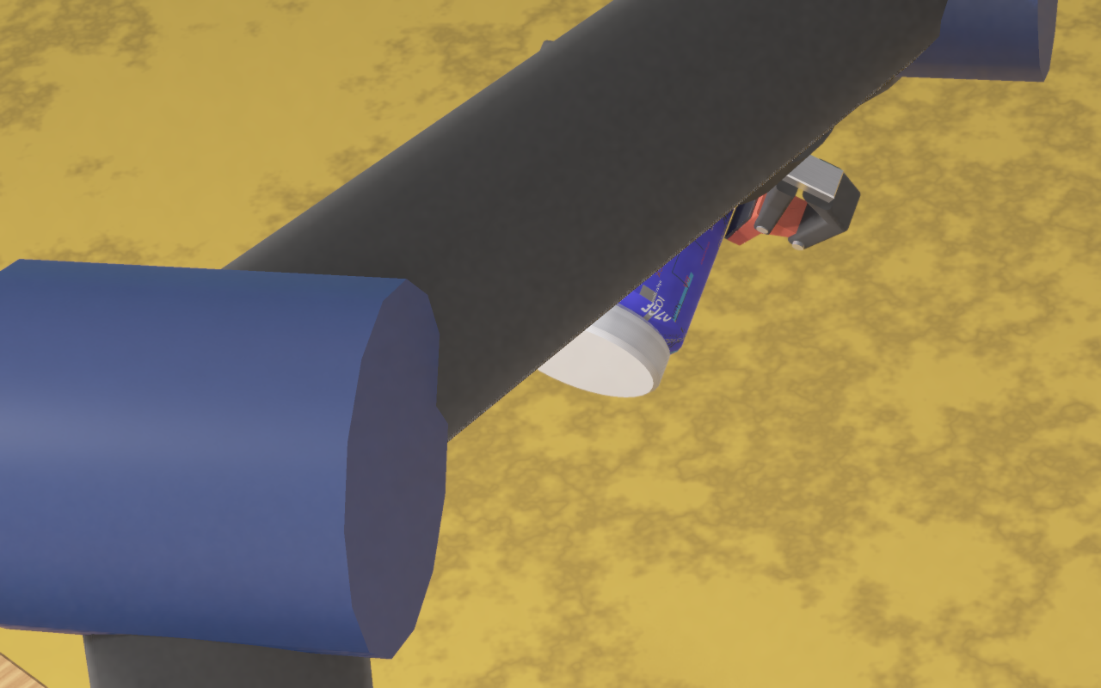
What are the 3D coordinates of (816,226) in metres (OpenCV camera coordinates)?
(0.098, -0.043, 1.206)

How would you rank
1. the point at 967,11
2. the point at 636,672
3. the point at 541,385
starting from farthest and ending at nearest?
1. the point at 541,385
2. the point at 636,672
3. the point at 967,11

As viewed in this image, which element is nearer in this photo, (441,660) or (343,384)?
(343,384)

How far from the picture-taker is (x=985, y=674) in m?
2.28

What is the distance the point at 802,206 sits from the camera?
1.23 meters

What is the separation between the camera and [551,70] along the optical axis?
2.812ft

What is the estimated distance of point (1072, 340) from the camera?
2.53 meters

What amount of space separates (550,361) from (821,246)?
1434 millimetres

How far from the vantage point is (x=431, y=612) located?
2381 mm

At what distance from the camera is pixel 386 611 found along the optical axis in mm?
741

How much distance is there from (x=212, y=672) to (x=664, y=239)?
186 mm

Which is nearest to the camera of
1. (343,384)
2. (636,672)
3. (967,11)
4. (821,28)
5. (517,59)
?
(343,384)

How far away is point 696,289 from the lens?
4.014 ft

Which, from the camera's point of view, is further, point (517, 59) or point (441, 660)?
point (517, 59)

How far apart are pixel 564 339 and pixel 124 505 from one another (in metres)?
0.15

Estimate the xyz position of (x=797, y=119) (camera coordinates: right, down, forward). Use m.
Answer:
(0.068, -0.062, 0.906)

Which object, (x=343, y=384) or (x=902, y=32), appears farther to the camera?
(x=902, y=32)

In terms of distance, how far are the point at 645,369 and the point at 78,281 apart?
48.8cm

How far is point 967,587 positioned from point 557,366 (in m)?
1.16

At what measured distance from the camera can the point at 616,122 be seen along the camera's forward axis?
843mm

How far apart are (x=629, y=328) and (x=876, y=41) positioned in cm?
27.9

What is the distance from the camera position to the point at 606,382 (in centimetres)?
123.5

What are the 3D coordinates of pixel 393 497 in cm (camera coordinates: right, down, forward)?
(-3.5, 3.5, 74.1)
